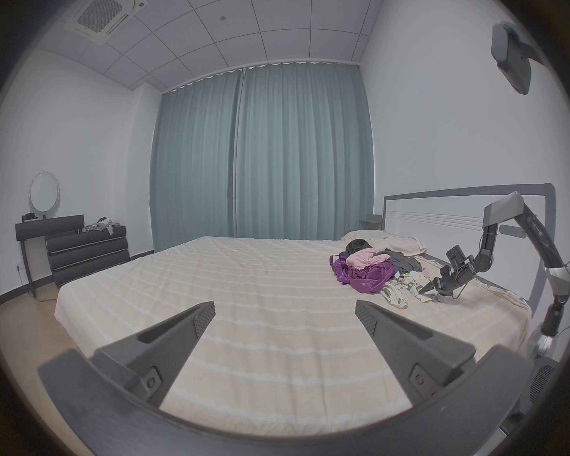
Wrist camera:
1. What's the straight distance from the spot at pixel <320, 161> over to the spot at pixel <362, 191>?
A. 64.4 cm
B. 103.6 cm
A. 64.4 cm
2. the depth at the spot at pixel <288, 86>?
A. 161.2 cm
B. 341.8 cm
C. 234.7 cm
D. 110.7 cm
A. 161.2 cm
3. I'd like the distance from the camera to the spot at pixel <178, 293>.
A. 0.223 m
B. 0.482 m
B. 0.482 m
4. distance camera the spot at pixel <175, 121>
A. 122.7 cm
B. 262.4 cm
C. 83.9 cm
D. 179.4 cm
D. 179.4 cm
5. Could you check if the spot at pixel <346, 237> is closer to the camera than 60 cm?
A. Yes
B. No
B. No
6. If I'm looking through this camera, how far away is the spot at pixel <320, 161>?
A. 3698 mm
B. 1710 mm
B. 1710 mm
